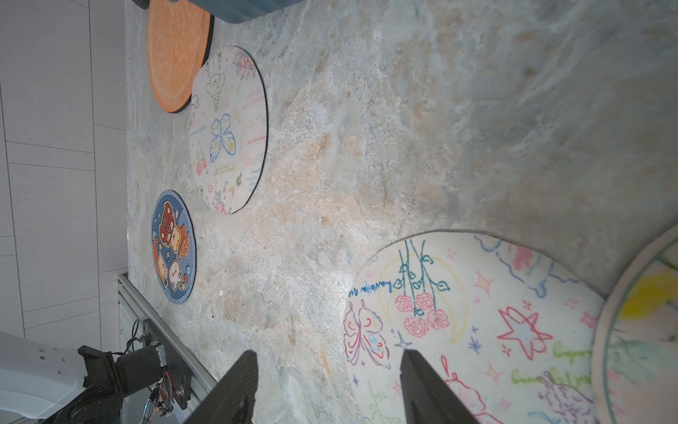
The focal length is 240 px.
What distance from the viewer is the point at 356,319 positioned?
19.8cm

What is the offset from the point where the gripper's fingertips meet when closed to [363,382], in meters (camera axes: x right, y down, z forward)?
(0.028, 0.073, 0.103)

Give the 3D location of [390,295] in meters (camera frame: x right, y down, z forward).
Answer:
(0.046, 0.052, 0.179)

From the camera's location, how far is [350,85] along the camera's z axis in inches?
7.47

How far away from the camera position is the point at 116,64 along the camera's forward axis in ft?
1.810

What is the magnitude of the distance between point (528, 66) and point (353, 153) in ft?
0.367

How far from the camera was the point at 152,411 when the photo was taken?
452 mm

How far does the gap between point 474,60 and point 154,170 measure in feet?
1.704

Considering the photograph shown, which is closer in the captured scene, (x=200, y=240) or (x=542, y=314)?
(x=542, y=314)

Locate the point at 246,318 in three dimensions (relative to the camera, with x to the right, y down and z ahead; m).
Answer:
(-0.103, 0.111, 0.296)

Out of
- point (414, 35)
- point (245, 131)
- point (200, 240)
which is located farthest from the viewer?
point (200, 240)

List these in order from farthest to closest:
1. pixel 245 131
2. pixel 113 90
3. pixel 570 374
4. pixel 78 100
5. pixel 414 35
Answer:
1. pixel 113 90
2. pixel 78 100
3. pixel 245 131
4. pixel 414 35
5. pixel 570 374

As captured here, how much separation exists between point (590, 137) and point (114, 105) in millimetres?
814

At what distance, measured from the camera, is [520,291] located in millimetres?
133

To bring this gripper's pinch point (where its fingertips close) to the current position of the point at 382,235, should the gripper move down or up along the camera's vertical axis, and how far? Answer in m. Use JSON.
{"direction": "up", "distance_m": 0.042}

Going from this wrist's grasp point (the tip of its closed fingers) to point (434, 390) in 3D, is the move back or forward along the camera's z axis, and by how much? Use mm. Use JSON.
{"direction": "back", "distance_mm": 26}

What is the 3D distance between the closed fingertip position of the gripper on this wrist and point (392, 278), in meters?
0.095

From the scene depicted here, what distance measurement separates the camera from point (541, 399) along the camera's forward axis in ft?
0.426

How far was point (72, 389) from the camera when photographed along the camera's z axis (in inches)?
13.13

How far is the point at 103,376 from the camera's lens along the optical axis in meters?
0.368

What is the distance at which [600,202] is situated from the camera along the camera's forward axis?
0.113 m

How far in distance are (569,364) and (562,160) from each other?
0.098m

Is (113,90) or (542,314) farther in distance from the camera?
(113,90)

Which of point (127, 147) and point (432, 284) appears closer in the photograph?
point (432, 284)

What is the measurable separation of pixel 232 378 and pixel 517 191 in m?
0.159

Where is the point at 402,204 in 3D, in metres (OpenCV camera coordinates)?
(0.053, -0.012, 0.171)

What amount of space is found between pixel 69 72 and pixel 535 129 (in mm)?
803
